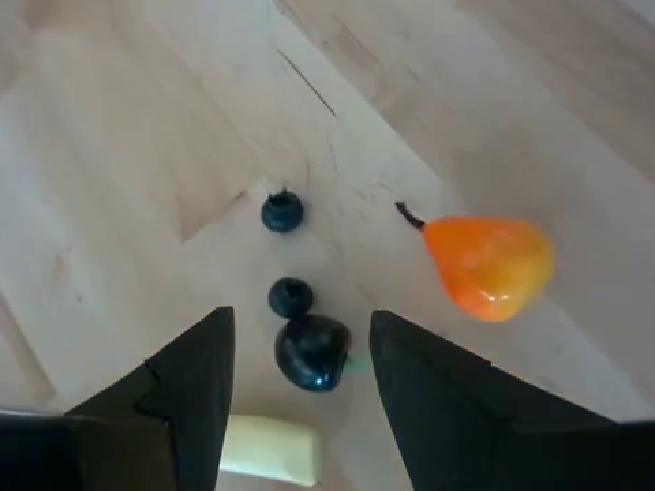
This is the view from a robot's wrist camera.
- delta to the pale knife handle @ (266, 450) (gripper frame): 0.009 meters to the left; 0.060 meters down; 0.020 meters forward
